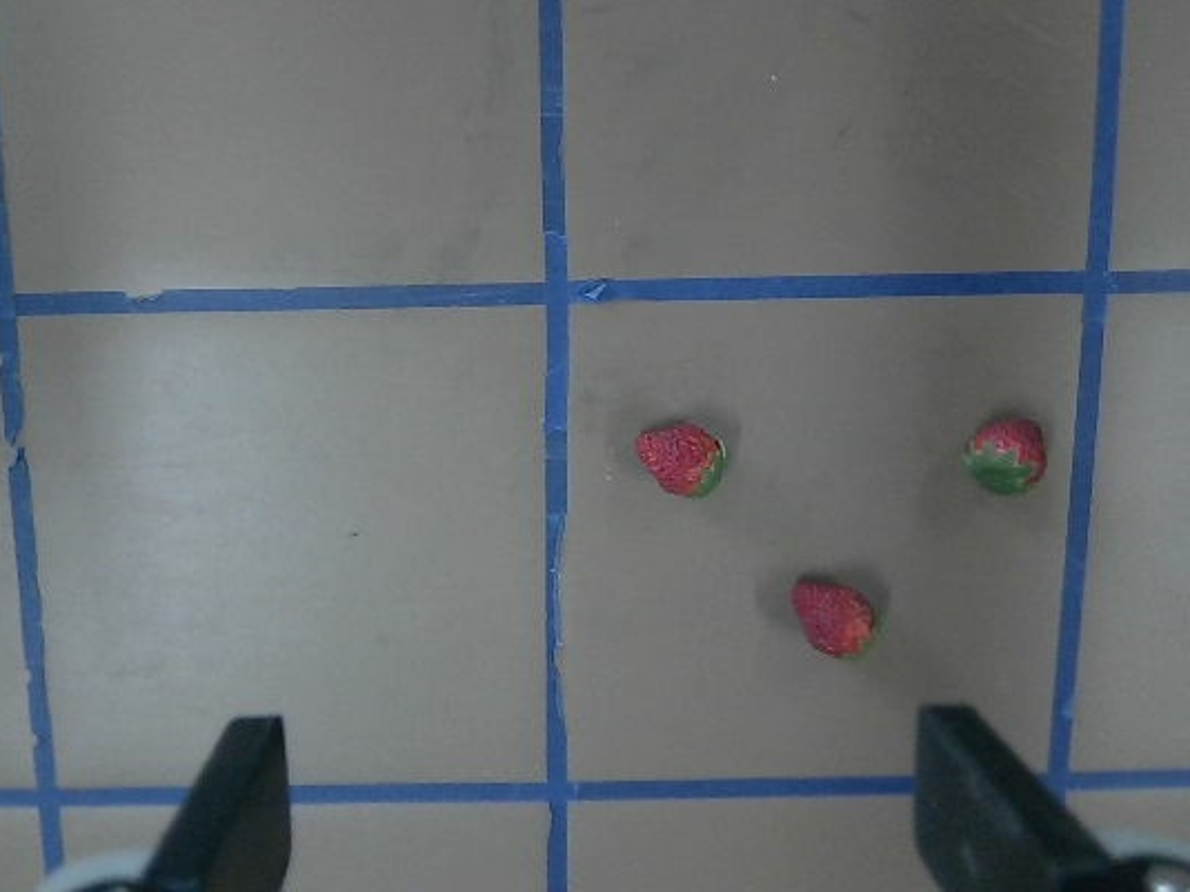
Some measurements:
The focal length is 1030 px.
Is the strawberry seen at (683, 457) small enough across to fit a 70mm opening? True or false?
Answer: True
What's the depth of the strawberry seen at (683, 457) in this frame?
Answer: Looks like 437mm.
